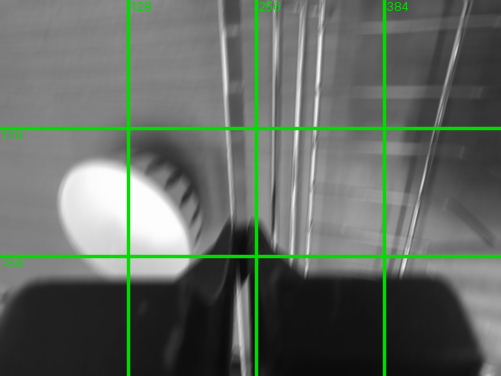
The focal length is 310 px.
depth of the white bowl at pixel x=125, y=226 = 26.0 cm
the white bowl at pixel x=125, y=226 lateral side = Left
